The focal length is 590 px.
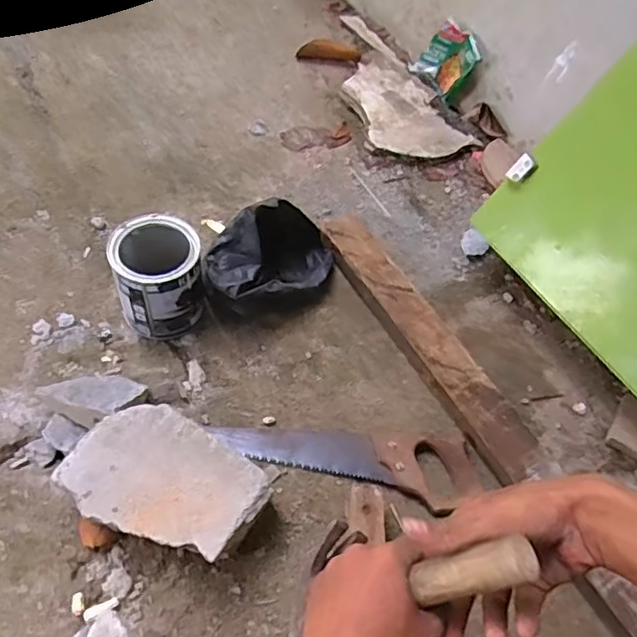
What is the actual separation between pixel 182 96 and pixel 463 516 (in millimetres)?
948

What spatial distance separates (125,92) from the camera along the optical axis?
3.542ft

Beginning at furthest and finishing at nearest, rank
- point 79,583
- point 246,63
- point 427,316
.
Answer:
point 246,63
point 427,316
point 79,583

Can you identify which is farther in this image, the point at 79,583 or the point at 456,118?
the point at 456,118

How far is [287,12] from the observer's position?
1.266 meters

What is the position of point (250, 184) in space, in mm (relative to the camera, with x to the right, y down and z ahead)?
(-112, -221, 972)

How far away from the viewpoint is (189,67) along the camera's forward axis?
44.67 inches

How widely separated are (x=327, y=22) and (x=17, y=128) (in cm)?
65.2

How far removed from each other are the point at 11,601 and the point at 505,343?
0.673 meters

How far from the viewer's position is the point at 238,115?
1.065m

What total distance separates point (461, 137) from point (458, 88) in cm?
11.8

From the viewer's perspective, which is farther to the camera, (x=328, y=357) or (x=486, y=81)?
(x=486, y=81)

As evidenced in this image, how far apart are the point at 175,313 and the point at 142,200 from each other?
0.275m

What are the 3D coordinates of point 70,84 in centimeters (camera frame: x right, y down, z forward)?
(-45.4, -42.9, 107.9)

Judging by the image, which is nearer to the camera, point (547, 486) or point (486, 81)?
point (547, 486)

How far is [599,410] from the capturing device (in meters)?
0.788

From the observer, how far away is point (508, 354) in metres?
0.824

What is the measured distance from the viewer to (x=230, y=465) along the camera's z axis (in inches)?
24.58

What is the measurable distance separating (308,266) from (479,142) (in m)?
0.421

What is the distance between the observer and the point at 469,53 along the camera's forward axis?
1042mm

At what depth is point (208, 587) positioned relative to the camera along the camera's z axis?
0.629m

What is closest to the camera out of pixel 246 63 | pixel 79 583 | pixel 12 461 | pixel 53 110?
pixel 79 583

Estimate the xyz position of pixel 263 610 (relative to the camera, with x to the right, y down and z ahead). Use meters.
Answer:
(-0.058, 0.309, 0.623)
